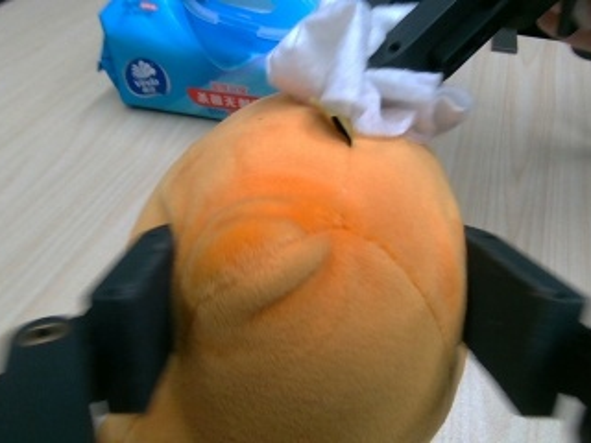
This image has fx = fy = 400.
The spot at 224,26 is how far from the camera?
Options: 250mm | 389mm
Answer: 250mm
The spot at 45,181 — depth?
Options: 464mm | 248mm
Answer: 248mm
What distance separates the spot at 320,67 from the spot at 224,26?
Options: 65mm | 181mm | 91mm | 129mm
Answer: 181mm
For this image, determine the depth of the spot at 294,423.
Options: 120mm | 219mm | 66mm | 398mm
Answer: 66mm
